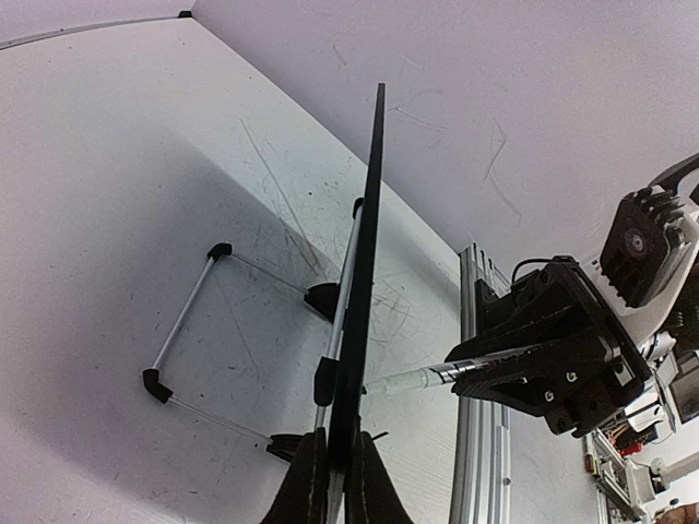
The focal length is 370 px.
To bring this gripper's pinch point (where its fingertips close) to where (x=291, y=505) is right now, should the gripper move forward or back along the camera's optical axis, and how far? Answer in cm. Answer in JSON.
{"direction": "back", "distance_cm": 3.4}

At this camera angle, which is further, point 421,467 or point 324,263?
point 324,263

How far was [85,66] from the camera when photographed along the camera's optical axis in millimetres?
327

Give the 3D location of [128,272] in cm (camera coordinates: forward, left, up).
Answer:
(25.4, 16.2, -1.3)

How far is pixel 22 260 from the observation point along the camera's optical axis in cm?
19.5

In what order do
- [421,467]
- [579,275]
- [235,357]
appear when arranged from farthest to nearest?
[421,467] > [235,357] > [579,275]

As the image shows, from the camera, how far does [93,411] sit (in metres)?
0.184

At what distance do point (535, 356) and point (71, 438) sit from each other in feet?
0.860

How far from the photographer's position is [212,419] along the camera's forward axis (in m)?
0.237

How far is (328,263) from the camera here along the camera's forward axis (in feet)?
1.396

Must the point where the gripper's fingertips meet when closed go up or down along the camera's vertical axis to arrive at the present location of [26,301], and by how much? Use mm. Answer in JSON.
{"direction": "up", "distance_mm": 21}

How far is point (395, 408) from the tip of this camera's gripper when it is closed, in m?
0.297

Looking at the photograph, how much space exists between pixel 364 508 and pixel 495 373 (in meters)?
0.118

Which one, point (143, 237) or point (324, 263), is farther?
point (324, 263)

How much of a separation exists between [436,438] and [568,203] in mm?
523

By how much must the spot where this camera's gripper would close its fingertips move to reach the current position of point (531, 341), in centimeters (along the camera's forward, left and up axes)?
(7.7, -9.8, 0.8)

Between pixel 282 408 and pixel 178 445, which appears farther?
pixel 282 408

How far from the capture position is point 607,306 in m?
0.170

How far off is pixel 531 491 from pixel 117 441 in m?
0.537

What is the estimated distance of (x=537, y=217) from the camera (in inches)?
26.12

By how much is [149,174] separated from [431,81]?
1.578ft

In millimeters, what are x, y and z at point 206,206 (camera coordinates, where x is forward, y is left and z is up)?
(348, 131, 48)

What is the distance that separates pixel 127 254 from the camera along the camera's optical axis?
262mm

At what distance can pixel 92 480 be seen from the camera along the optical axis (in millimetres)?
158

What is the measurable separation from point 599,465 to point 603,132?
2.331ft

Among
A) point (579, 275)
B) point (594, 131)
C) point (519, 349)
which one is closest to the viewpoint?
point (519, 349)

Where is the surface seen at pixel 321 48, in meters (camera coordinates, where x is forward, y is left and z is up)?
(0.587, 0.032, 0.364)
